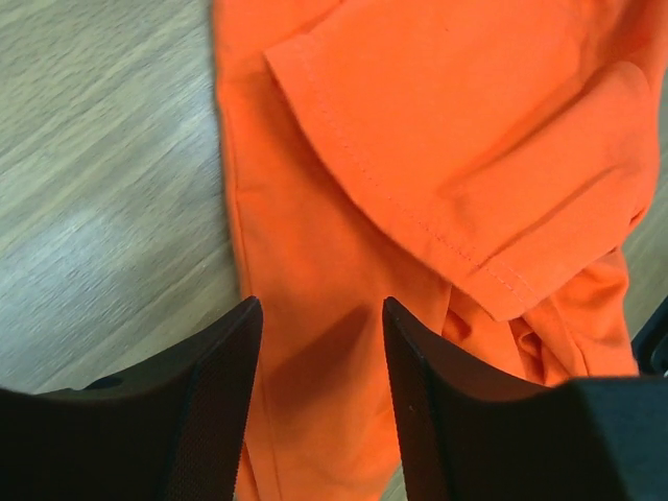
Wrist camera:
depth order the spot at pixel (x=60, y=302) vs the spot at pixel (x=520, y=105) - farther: the spot at pixel (x=520, y=105)
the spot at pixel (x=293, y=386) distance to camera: 16.7 centimeters
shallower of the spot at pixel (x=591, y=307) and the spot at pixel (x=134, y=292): the spot at pixel (x=134, y=292)
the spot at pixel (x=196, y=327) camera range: 16.9 centimeters
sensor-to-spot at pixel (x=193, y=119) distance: 16.2 centimeters
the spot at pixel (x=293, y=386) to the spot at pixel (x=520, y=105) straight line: 16.6 centimeters
